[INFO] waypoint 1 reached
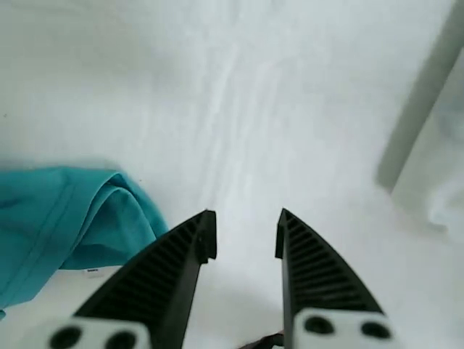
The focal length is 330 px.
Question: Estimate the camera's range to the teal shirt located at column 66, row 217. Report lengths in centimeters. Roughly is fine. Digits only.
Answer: 19

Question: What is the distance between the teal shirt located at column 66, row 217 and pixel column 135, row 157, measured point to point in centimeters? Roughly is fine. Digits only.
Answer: 5

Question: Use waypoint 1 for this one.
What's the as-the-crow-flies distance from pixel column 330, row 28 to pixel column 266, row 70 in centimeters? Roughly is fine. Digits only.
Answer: 4

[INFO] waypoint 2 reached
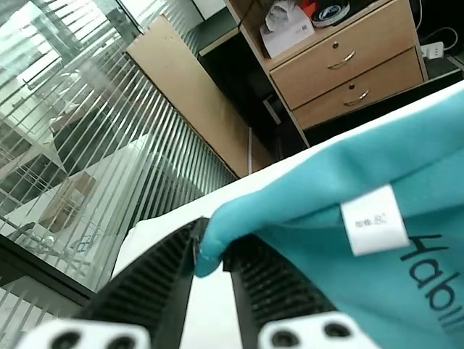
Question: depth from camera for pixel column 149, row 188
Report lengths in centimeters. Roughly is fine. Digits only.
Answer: 112

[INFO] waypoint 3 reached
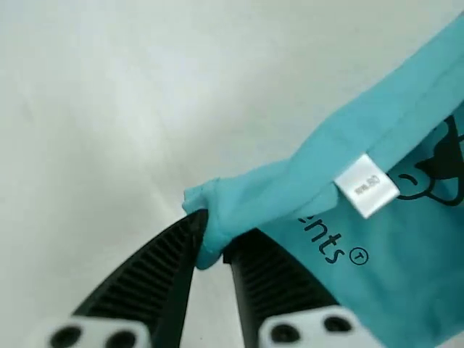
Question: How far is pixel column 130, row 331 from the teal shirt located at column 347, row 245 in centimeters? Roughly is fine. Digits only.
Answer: 18

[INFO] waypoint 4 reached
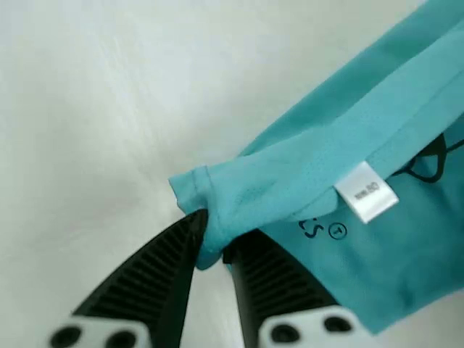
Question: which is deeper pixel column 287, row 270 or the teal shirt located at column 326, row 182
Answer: teal shirt located at column 326, row 182

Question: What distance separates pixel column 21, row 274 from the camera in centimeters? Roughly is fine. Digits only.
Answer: 28

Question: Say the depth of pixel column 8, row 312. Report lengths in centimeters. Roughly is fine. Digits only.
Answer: 29

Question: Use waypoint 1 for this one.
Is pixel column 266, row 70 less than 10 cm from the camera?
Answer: No.

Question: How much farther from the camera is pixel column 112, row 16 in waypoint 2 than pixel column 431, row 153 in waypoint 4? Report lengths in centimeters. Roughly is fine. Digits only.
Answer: 106

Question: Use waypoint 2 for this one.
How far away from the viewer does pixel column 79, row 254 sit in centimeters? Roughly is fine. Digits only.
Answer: 78

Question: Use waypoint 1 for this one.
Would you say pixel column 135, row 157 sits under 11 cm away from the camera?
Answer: No.

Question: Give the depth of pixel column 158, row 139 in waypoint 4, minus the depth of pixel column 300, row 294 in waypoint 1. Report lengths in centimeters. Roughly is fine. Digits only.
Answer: 15

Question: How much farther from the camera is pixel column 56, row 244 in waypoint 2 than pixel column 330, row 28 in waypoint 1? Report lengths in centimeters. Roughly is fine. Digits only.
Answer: 58

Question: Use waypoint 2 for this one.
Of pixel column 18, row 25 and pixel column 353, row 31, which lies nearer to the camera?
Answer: pixel column 18, row 25

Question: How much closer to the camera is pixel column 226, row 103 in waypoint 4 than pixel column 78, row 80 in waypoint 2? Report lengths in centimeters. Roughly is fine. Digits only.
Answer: 79

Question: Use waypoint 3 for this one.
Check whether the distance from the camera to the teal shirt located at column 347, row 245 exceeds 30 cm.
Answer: No.

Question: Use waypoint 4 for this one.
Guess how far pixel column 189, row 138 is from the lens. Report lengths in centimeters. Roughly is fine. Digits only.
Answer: 24

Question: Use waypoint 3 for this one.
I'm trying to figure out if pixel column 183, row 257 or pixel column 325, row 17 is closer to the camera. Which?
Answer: pixel column 183, row 257

